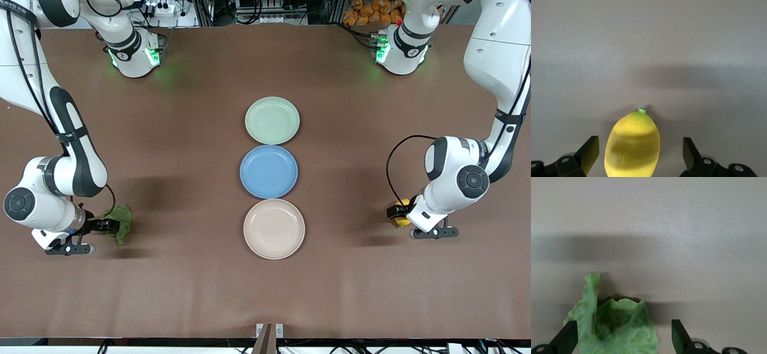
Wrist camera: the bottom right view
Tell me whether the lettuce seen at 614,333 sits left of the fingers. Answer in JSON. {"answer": true}
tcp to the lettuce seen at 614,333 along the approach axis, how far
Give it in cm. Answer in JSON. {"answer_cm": 1.4}
